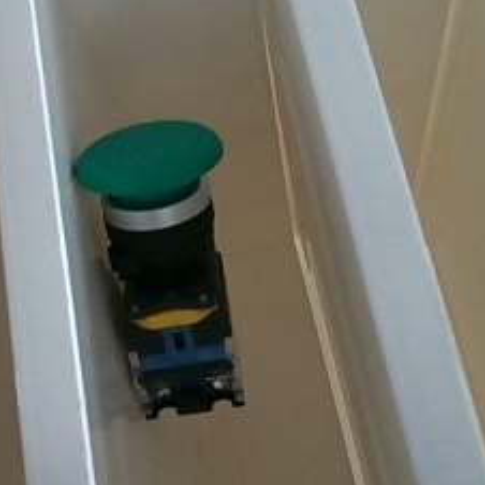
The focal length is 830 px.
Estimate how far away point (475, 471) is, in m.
0.14
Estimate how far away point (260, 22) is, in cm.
24.6
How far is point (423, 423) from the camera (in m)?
0.14
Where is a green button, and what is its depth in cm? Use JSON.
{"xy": [151, 166], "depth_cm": 20.3}
